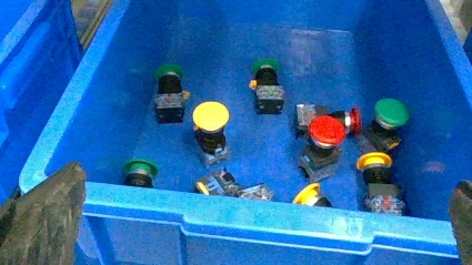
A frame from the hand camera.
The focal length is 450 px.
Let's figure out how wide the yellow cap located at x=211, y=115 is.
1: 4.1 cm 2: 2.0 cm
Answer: 1: 4.1 cm
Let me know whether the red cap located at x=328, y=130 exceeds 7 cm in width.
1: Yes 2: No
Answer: 2: No
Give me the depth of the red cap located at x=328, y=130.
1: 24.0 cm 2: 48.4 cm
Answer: 2: 48.4 cm
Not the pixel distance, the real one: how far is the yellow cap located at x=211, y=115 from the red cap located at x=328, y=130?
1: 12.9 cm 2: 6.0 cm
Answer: 1: 12.9 cm
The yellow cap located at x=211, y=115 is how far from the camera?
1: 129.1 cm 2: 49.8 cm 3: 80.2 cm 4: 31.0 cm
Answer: 2: 49.8 cm
